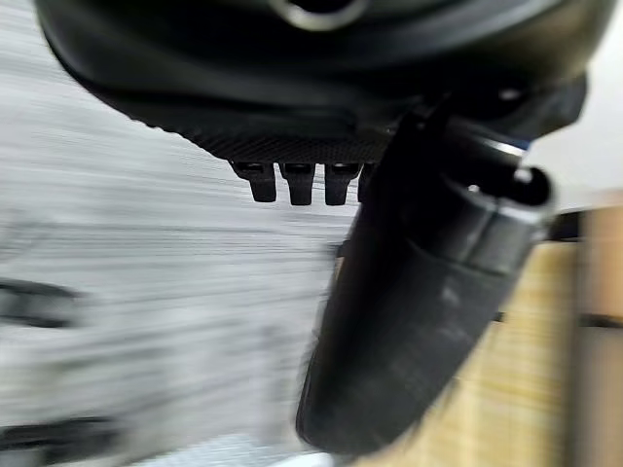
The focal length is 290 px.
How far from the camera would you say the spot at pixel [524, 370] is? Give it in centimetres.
That's 41 cm.
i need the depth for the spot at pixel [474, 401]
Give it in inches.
The camera is 18 in from the spot at pixel [474, 401].
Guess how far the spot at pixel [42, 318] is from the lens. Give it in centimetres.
The depth is 49 cm.
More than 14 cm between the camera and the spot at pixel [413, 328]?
no
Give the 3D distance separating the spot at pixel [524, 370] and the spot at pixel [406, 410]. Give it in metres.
0.44 m
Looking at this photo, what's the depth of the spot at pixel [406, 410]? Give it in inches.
Close to 3 in.
